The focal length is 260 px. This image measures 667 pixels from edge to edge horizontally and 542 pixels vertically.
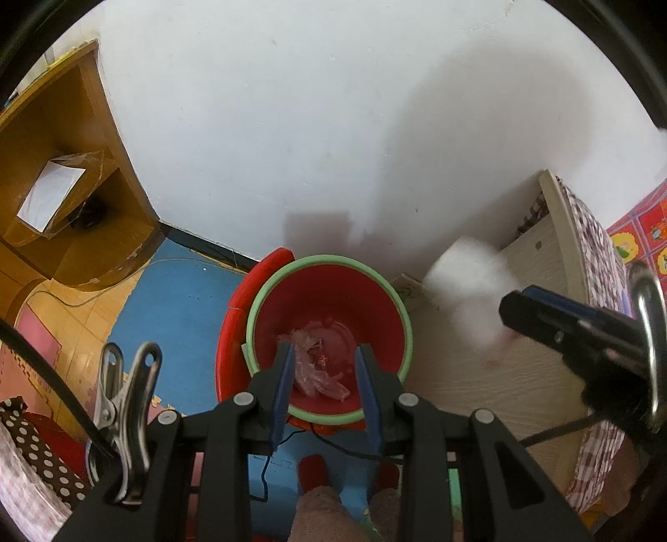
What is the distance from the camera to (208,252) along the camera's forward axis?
84.0 cm

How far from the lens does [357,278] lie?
0.41 meters

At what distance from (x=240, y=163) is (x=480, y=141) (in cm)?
40.3

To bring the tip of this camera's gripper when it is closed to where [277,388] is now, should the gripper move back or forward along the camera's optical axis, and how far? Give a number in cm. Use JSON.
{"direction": "back", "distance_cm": 4.4}

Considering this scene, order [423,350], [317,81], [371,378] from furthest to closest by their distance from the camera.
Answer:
1. [423,350]
2. [317,81]
3. [371,378]

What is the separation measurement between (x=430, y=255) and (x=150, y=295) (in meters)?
0.89

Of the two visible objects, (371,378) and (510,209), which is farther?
(510,209)

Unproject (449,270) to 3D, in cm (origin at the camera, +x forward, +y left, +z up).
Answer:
(49.7, -26.8, 3.1)

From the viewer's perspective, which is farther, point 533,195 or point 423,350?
point 423,350

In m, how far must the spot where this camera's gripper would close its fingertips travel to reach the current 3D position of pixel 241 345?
0.26

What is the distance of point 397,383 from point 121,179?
2.701ft

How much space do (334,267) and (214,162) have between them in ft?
1.07

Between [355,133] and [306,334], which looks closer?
[355,133]

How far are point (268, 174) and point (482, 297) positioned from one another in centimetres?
43.8

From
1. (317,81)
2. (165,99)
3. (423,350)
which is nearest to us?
(317,81)

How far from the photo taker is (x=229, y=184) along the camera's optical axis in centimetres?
49.2

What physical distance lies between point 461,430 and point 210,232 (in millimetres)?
782

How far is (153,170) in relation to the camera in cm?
50.7

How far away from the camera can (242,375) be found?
0.35 metres

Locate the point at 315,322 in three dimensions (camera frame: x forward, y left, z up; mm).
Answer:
(577, 18, -83)

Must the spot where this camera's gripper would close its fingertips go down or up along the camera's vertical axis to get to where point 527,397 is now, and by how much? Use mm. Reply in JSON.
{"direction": "down", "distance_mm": 93}

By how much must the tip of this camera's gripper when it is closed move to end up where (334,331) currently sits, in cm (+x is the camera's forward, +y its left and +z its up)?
(45.4, -2.5, -7.2)

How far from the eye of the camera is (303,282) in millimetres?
436

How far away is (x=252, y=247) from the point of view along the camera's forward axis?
0.71 m

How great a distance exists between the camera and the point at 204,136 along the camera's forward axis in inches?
14.95

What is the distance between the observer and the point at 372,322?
483 millimetres

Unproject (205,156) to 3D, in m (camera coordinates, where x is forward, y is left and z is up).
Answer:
(0.430, 0.238, 0.260)
